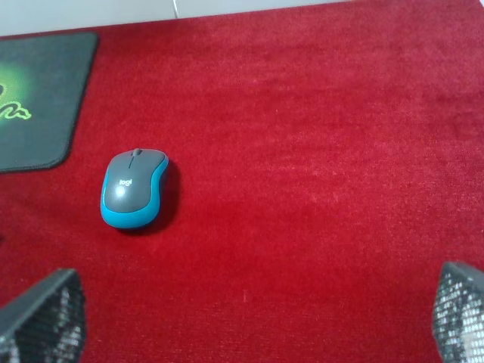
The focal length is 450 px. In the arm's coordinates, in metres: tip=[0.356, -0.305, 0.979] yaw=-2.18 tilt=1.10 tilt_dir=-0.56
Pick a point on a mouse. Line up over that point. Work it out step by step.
Mouse: at (134, 173)
Where the gripper would land: below the image
Gap right in the image ≈ -0.124 m
Gap up in the image ≈ 0.230 m
Image right, in the arm's axes = (cos(yaw), sin(yaw)) = (cos(-2.18), sin(-2.18)) = (-0.572, -0.820)
Image up, in the arm's axes = (-sin(yaw), cos(yaw)) = (0.820, -0.572)
Move = gap right · image right + gap up · image up = -0.124 · (-0.572, -0.820) + 0.230 · (0.820, -0.572) = (0.260, -0.030) m
New position = tip + move = (0.356, -0.305) + (0.260, -0.030) = (0.616, -0.335) m
Distance to move = √(0.260² + (-0.030)²) = 0.262 m
Already lined up (within 0.02 m)? 0.262 ≥ 0.02, so no
